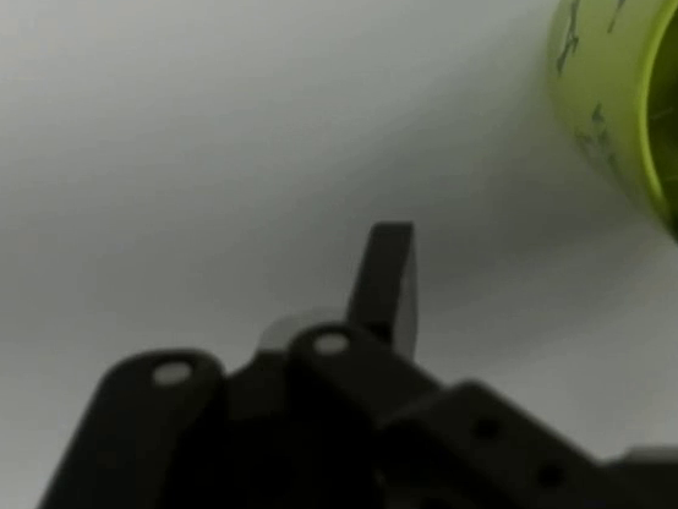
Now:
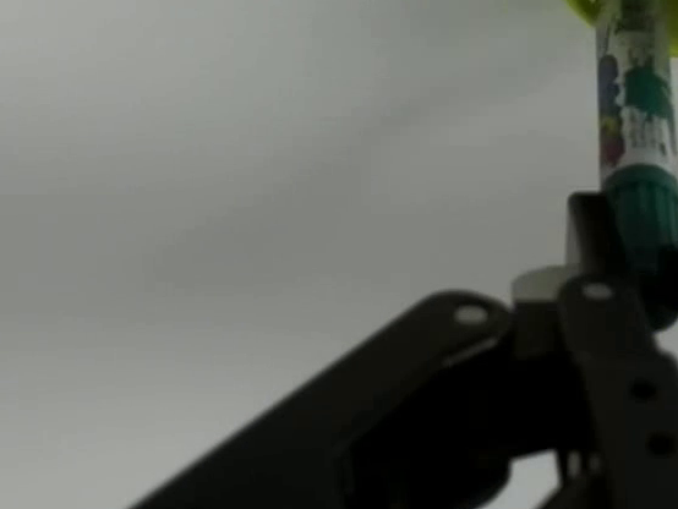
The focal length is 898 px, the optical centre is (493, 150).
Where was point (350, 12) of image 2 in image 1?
[320, 271]
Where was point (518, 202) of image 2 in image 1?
hidden
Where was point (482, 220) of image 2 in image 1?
out of view
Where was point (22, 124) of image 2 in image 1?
out of view
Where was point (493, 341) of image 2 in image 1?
on the gripper
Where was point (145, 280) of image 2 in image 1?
out of view
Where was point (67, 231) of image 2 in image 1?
out of view
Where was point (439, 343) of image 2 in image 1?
on the gripper
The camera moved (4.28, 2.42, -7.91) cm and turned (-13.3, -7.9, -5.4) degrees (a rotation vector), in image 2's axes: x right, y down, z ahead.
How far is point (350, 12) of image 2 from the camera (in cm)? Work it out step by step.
Match in image 1: (320, 271)
Lens distortion: small
Without the rotation = (320, 271) rotated by (13.3, 7.9, 5.4) degrees = (446, 51)
Parallax in x = 446 - 350 = 96 px
Pixels from centre = 446 - 493 = -47 px
Depth = (focal length * move right - pixels from centre * move ahead) / parallax = (898 * 4.28 - (-47) * (-7.91)) / 96 = (3843.44 - 371.77) / 96 = 3471.67 / 96 = 36.2 cm
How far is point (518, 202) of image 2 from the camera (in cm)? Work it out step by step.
Match in image 1: hidden, so can't triangulate
Depth ~ 39.5 cm
